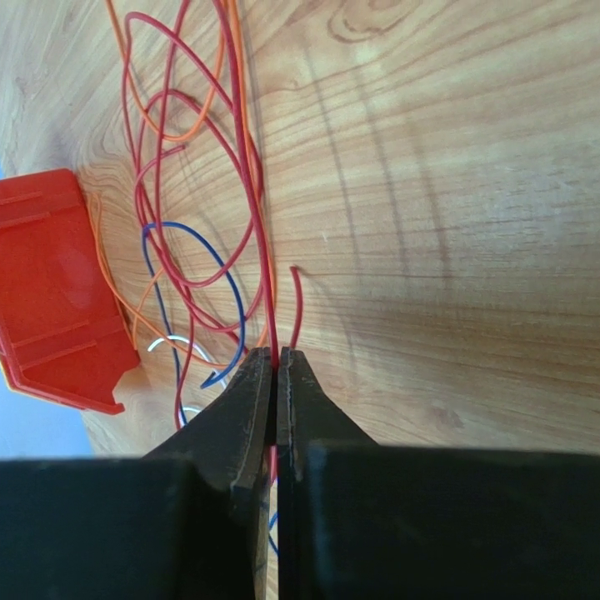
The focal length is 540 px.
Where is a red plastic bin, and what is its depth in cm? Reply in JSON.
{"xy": [23, 227], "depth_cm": 34.8}
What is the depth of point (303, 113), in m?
0.145
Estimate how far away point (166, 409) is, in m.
0.358
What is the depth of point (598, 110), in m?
0.084
